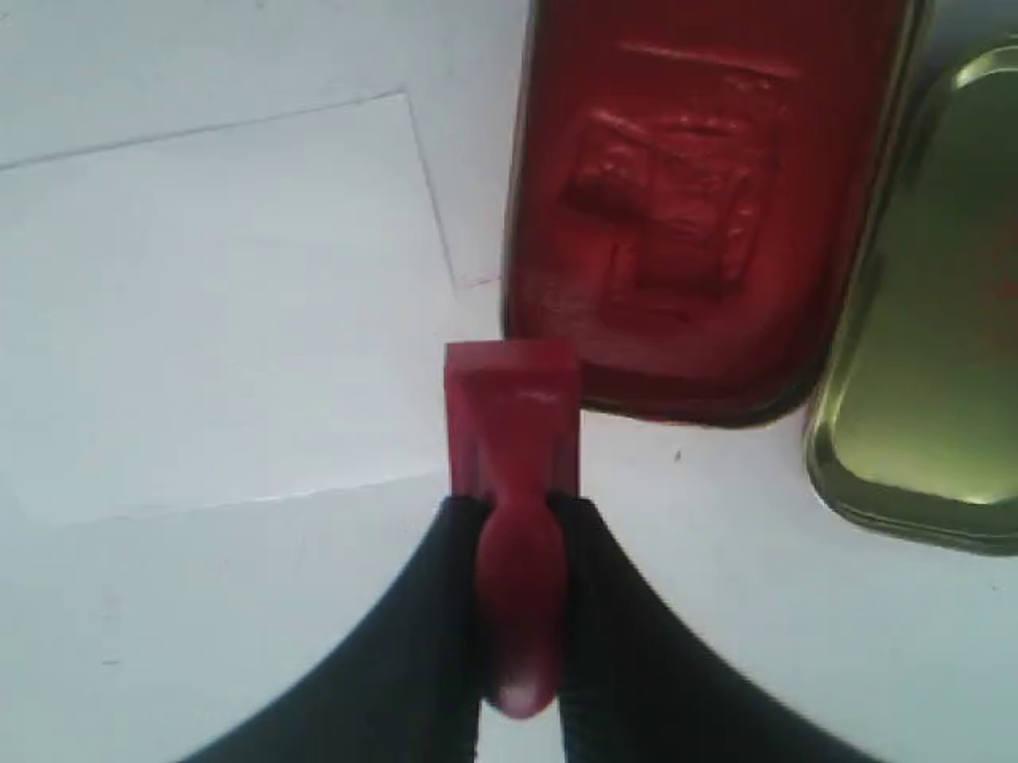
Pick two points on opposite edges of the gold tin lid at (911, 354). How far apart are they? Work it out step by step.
True size ≈ 13.6 cm
Edges: (911, 38), (911, 539)
Size in the image = 539 - 38 = 501 px
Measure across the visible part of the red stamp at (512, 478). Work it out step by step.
True size ≈ 5.1 cm
Edges: (512, 340), (512, 717)
Size in the image = 717 - 340 = 377 px
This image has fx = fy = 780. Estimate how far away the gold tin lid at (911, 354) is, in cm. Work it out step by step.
Depth = focal length * true size / size in the image = 780 * 13.6 / 501 = 21.2 cm
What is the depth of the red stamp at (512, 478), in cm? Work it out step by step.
Depth = focal length * true size / size in the image = 780 * 5.1 / 377 = 10.6 cm
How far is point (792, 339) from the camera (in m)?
0.199
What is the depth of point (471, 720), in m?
0.096
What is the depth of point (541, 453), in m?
0.107
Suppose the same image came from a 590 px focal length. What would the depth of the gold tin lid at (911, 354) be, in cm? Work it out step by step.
Depth = focal length * true size / size in the image = 590 * 13.6 / 501 = 16.0 cm
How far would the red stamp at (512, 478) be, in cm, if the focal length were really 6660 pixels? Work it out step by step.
Depth = focal length * true size / size in the image = 6660 * 5.1 / 377 = 90.1 cm
